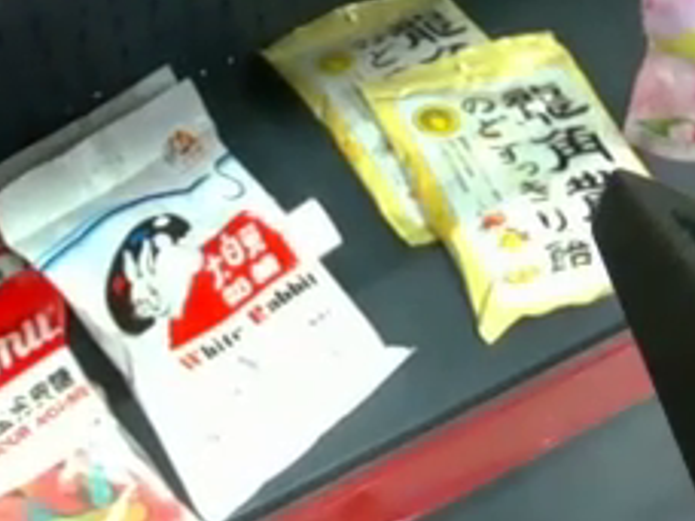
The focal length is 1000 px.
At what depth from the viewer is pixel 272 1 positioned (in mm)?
646

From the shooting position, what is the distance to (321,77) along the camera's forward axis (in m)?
0.64

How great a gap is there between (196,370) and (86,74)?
0.708ft

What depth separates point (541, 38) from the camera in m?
0.66

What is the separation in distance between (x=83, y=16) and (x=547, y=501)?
1.930 feet

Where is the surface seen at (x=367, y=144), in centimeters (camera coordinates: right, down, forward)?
(1.0, -6.8, 60.9)

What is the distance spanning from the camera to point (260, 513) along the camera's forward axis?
0.49m

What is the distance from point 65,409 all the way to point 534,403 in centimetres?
24.3

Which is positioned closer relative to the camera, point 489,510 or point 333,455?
point 333,455

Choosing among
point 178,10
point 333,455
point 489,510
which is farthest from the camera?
point 489,510

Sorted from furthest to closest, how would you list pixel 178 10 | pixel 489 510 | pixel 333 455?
pixel 489 510
pixel 178 10
pixel 333 455

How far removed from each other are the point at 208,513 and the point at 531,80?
32.5cm

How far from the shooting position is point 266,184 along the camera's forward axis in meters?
0.61

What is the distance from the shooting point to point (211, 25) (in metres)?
0.63

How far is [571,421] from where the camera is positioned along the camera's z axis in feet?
1.85

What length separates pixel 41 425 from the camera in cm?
47.1

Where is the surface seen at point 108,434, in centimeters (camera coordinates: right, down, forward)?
(-11.8, 8.7, 48.1)

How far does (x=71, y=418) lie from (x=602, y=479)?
1.916 ft

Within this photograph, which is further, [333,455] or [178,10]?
[178,10]

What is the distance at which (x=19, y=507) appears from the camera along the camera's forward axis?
0.46 metres

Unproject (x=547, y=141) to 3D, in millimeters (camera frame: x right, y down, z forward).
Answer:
(110, -67, 602)

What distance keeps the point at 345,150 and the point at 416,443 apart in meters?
0.19
